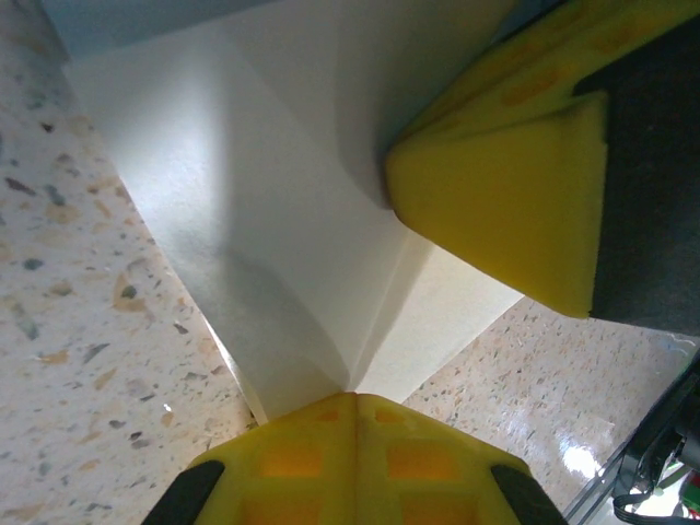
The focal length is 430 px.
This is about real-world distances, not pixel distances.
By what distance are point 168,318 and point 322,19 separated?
52 mm

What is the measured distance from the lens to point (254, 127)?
0.064m

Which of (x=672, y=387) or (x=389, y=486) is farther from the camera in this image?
(x=672, y=387)

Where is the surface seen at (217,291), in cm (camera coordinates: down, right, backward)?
(0.5, -2.1, -6.8)

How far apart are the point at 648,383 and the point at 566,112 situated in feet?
0.993

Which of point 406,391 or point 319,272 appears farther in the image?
point 406,391

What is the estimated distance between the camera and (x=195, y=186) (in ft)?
0.201

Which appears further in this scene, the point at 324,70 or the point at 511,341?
the point at 511,341

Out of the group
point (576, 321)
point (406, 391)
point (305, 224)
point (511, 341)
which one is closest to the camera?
point (305, 224)

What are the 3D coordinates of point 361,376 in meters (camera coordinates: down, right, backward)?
(0.026, 0.003, -0.096)

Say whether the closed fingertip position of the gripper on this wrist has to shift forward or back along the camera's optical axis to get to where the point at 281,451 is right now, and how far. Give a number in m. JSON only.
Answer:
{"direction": "back", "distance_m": 0.022}

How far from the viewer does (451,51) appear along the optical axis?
3.27 inches

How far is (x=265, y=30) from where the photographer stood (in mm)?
61

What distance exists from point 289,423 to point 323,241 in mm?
33

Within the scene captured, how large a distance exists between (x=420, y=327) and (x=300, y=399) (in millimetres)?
35

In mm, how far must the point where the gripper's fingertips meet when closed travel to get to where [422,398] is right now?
30

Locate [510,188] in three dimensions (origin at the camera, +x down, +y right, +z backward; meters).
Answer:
(-0.011, 0.023, -0.061)

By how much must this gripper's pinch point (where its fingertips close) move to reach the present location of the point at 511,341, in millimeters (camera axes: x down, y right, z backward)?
(-8, 52, -46)

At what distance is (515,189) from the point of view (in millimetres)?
60

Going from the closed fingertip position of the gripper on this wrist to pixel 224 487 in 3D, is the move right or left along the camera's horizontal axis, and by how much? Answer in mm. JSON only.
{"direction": "left", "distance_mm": 19}

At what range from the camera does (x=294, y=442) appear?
0.233 ft

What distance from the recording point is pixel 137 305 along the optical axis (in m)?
0.062

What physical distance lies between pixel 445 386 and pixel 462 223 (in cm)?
6.6

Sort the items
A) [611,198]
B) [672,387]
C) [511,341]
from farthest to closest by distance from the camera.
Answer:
[672,387], [511,341], [611,198]

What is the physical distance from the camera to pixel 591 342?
0.614 feet

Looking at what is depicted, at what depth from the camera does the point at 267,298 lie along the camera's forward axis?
0.243 feet

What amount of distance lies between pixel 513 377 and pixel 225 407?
10.8 cm
